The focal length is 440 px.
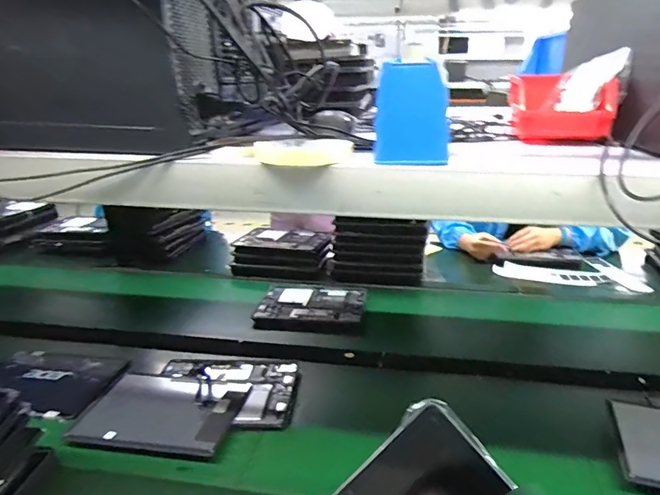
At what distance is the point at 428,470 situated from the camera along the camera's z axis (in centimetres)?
58.8

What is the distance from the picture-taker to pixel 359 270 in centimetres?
123.0

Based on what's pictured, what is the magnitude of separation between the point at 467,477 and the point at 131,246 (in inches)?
52.20

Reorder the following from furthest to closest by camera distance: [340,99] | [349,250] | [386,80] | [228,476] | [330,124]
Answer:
[349,250] → [340,99] → [228,476] → [330,124] → [386,80]

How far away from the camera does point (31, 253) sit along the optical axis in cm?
160.3

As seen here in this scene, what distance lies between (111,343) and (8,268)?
0.734 meters

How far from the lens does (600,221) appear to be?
0.365 m

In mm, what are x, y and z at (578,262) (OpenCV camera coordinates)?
(733, 44, 1234)

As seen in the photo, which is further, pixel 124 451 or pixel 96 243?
pixel 96 243

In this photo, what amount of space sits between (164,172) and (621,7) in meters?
0.582

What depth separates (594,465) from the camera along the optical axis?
60.3 centimetres

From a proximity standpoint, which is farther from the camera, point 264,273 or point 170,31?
point 264,273

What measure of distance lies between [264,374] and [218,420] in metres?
0.131

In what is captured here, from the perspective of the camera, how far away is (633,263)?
1.377 m

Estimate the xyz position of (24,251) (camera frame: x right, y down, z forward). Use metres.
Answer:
(-1.045, 0.014, 1.611)

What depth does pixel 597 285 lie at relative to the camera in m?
1.137

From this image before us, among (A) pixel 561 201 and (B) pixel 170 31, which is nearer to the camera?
(A) pixel 561 201

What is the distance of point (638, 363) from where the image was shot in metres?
0.946

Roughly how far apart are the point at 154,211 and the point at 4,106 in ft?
2.457

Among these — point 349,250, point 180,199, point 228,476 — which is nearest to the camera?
point 180,199

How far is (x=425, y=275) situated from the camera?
1221 mm

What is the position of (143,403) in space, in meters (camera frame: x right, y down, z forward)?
(-0.314, 0.266, 0.778)

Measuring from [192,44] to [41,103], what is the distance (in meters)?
0.341
